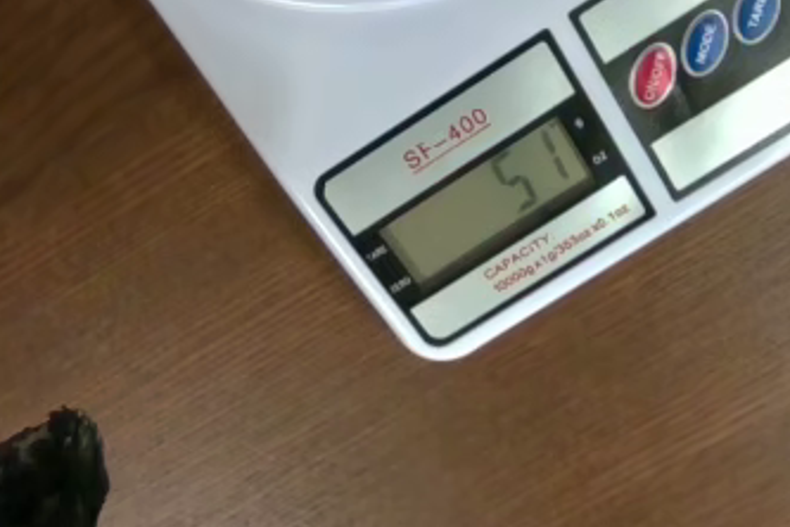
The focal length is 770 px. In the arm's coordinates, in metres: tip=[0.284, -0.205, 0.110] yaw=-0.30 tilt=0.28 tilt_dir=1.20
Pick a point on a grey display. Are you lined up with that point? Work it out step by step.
Grey display: at (513, 212)
Spot straight below the gripper: (466, 258)
Error right in the picture ≈ 0.012 m
Error up in the picture ≈ 0.013 m
Picture right, in the arm's axes = (cos(yaw), sin(yaw)) = (cos(-0.30), sin(-0.30)) = (0.955, -0.296)
Picture up, in the arm's axes = (-sin(yaw), cos(yaw)) = (0.296, 0.955)
Move = error right × picture right + error up × picture up = 0.012 × (0.955, -0.296) + 0.013 × (0.296, 0.955) = (0.015, 0.009) m
Target = tip + move = (0.284, -0.205) + (0.015, 0.009) = (0.299, -0.196) m
Length of the move = √(0.015² + 0.009²) = 0.017 m
Lined up (within 0.02 m)? 0.017 < 0.02, so yes
